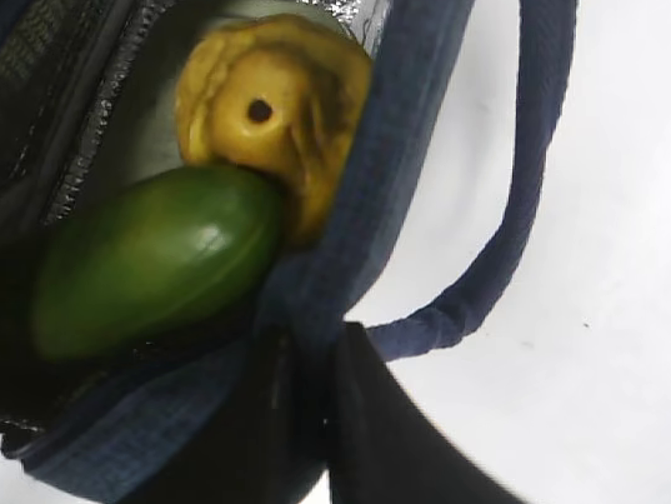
In this image, the depth of point (285, 415) is roughly 9 centimeters.
The depth of point (511, 135) is 33 centimeters.
Of the pair point (421, 455) and point (614, 84), the one farther out is point (614, 84).
Point (594, 452) appears at a camera distance of 32 centimeters.
